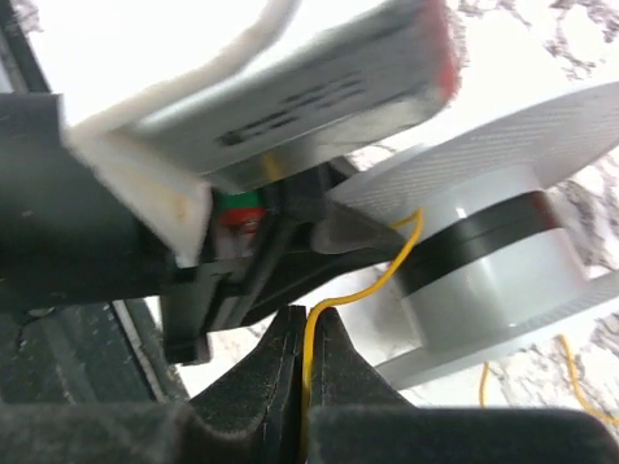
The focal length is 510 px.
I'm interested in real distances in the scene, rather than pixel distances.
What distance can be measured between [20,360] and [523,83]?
0.449 metres

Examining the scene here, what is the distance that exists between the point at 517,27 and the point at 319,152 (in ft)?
1.055

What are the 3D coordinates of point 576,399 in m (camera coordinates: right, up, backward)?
(0.167, -0.105, -0.305)

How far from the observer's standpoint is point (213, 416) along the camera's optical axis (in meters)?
0.071

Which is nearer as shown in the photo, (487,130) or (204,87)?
(204,87)

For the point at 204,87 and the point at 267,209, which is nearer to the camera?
the point at 204,87

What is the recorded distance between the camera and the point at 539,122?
0.179 meters

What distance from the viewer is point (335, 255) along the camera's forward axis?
185mm

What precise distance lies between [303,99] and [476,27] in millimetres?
335

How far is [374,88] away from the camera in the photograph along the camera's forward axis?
0.215 feet

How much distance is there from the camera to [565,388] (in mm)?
308

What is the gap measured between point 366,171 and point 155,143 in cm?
10.8

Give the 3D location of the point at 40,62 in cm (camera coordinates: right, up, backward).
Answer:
(-23.8, 15.0, -46.5)

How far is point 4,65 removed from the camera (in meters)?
0.476

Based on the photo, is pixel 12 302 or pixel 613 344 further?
pixel 613 344

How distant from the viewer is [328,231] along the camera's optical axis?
0.139m

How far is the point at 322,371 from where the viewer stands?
0.092 m

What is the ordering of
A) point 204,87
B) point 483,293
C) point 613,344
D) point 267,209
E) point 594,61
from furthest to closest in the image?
point 594,61
point 613,344
point 483,293
point 267,209
point 204,87

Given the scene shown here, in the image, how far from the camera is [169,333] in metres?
0.159

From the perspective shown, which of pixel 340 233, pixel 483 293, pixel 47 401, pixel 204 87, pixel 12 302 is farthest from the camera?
pixel 47 401

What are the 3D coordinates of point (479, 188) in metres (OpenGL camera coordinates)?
(0.068, 0.017, -0.203)

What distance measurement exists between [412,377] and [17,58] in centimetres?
47.9

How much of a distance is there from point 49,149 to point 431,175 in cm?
12.3
